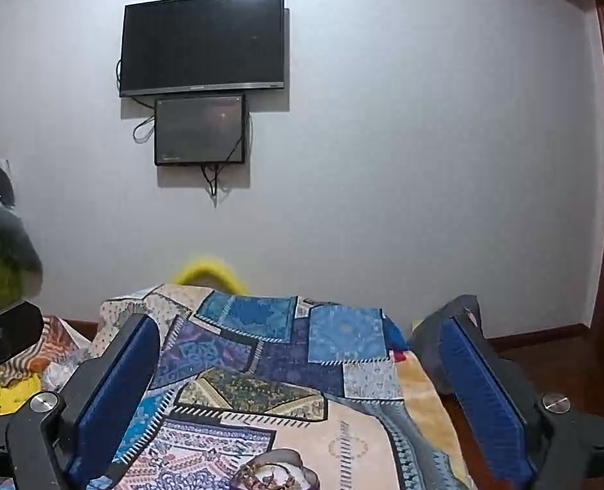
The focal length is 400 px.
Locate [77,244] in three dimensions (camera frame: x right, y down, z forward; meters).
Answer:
(-1.083, 0.012, 1.720)

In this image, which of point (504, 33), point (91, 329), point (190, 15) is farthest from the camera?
point (504, 33)

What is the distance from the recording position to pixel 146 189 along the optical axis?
1.685 m

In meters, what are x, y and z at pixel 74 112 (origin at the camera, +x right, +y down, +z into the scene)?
(-1.078, -0.613, 1.594)

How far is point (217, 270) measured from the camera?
5.784 feet

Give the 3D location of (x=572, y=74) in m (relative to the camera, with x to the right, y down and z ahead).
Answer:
(1.450, -0.874, 1.625)

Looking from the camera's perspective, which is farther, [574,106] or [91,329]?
[574,106]

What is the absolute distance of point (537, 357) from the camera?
178.8 cm

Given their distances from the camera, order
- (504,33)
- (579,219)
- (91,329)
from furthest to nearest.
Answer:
1. (579,219)
2. (504,33)
3. (91,329)

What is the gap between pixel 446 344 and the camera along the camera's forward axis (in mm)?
131

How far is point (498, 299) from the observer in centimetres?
185.8

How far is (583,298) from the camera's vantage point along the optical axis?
188.9cm

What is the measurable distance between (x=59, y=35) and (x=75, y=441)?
2.125m

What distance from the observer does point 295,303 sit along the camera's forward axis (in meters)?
1.151

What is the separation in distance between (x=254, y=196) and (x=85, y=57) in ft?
3.528

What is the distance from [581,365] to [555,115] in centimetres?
129.7

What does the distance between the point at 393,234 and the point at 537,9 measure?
1.445m

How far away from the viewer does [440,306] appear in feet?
6.051

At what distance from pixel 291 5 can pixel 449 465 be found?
175.0 centimetres

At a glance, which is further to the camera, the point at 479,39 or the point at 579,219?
the point at 579,219

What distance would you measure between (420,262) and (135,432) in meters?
1.521

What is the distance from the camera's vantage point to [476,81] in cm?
162.8
